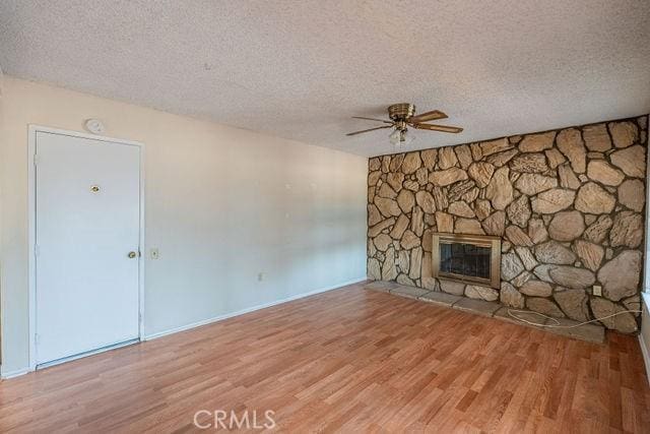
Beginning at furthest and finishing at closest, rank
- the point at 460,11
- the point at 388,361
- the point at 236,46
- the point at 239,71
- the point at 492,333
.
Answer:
1. the point at 492,333
2. the point at 388,361
3. the point at 239,71
4. the point at 236,46
5. the point at 460,11

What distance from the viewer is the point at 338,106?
9.73ft

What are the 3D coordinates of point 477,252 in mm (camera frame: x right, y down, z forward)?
(2281, 531, 4445)

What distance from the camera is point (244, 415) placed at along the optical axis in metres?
1.98

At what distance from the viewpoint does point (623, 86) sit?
2.44 meters

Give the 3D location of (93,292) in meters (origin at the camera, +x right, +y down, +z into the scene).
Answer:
(-2.17, 0.71, 2.80)

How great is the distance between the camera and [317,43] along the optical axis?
1880 millimetres

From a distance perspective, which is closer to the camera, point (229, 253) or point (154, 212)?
point (154, 212)

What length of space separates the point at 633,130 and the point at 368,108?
9.66 ft

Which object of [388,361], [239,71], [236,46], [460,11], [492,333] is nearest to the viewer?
[460,11]

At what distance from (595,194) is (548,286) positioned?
4.04 ft

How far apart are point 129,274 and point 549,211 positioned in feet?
16.2

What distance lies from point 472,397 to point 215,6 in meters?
3.00

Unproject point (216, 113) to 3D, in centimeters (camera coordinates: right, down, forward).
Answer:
(-118, -113, 324)

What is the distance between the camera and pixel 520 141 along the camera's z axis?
13.1 ft

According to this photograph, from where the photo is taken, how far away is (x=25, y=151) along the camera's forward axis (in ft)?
8.07

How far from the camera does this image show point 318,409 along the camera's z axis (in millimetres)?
2049

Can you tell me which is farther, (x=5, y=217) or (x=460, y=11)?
(x=5, y=217)

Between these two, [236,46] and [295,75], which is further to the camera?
[295,75]

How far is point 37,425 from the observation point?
6.15ft

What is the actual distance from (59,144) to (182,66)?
1.41 metres

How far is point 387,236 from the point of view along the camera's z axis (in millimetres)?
5523

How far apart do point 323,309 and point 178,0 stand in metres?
3.58
